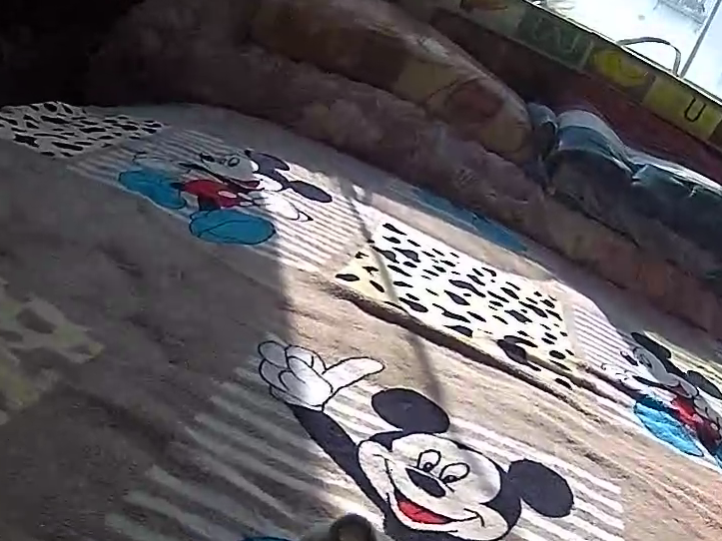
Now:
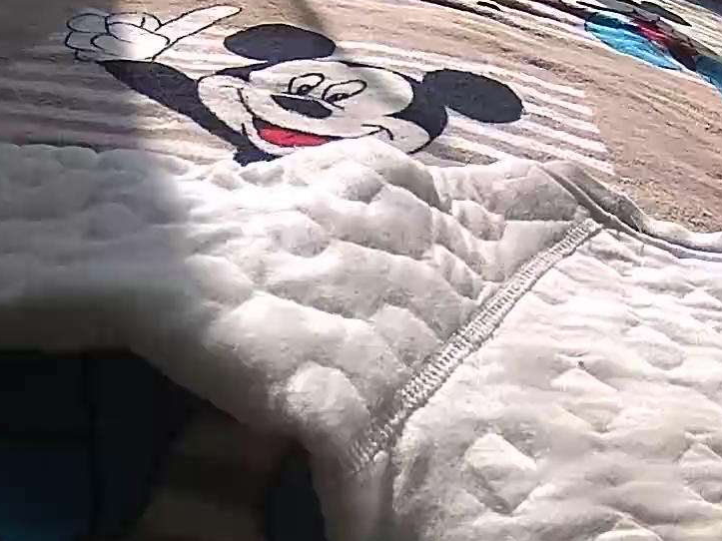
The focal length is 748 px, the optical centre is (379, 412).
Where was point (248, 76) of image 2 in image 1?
[390, 445]
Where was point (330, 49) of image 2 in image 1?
[445, 424]
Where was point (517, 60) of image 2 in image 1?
[576, 452]
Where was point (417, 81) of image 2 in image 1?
[504, 470]
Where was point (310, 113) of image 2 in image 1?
[431, 491]
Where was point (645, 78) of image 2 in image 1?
[670, 469]
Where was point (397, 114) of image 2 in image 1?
[488, 503]
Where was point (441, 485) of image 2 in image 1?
out of view
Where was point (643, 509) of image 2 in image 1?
out of view
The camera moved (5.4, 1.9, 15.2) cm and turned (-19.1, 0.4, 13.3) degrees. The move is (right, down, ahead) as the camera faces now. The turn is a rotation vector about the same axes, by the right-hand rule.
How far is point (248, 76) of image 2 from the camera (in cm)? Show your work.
Match in image 1: (390, 445)
Lens distortion: too large to triangulate
Depth ~ 33.5 cm
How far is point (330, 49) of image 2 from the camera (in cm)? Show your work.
Match in image 1: (445, 424)
Lens distortion: too large to triangulate
Depth ~ 38.8 cm
